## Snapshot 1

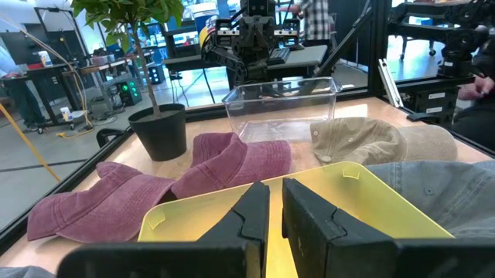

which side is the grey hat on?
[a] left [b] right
[b]

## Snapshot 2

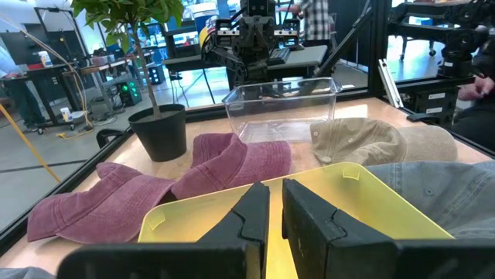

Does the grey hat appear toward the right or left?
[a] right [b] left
[a]

